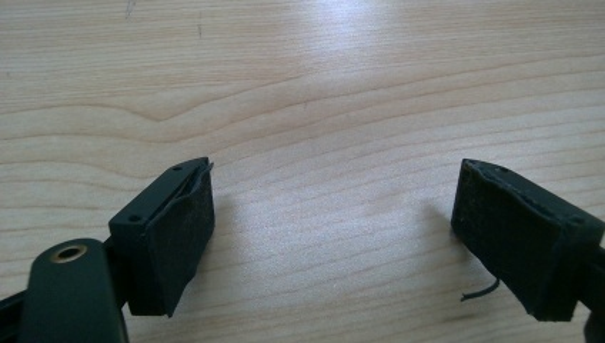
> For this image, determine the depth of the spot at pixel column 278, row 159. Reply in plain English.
Depth: 0.118 m.
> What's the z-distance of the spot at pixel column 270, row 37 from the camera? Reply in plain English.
The depth is 0.146 m.
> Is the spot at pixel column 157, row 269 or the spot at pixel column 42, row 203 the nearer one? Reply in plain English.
The spot at pixel column 157, row 269 is nearer the lens.
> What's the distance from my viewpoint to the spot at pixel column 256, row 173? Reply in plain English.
The depth is 0.116 m.
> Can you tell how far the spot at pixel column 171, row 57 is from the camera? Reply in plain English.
The camera is 0.140 m from the spot at pixel column 171, row 57.
